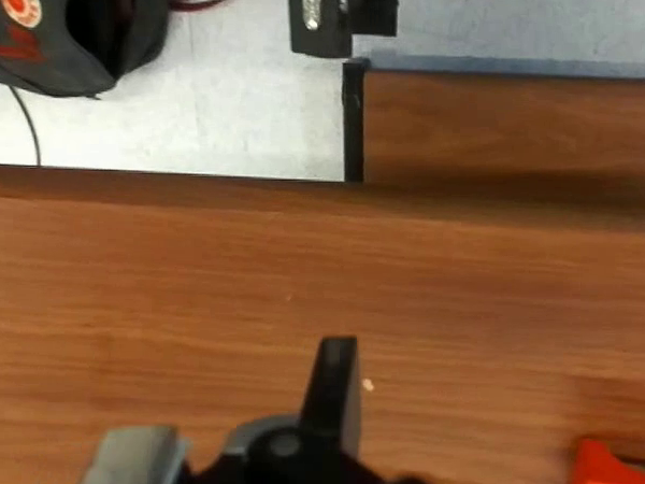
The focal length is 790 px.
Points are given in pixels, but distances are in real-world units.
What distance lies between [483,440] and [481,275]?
7.2 centimetres

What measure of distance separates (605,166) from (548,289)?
706mm

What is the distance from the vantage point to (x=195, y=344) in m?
0.329

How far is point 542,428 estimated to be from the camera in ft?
0.993

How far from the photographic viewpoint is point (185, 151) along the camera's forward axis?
48.96 inches

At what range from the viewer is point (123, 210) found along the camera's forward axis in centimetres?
31.7

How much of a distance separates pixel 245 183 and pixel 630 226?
0.147 m

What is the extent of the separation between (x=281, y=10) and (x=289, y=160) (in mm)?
212

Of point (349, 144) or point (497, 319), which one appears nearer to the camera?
point (497, 319)

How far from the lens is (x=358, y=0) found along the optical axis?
33.7 centimetres

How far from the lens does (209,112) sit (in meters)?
1.212

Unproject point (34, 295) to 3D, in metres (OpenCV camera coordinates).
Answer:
(-0.114, 0.022, 0.340)

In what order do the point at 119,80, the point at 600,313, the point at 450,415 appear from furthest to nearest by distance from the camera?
the point at 119,80 > the point at 450,415 > the point at 600,313

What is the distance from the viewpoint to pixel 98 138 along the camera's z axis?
127.3 cm

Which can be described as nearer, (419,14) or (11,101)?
(419,14)

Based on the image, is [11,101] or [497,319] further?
[11,101]

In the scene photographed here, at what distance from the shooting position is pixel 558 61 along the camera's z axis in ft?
3.169

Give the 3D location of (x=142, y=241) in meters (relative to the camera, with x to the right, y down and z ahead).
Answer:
(-0.068, 0.000, 0.320)

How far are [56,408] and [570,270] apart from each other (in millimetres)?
225

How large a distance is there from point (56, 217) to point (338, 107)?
84.8 centimetres

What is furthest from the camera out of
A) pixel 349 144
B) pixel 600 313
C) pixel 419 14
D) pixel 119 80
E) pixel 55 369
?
pixel 119 80

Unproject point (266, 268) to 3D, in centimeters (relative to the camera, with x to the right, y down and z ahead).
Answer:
(-2.1, 1.0, 31.0)

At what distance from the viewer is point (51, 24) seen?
102.5cm
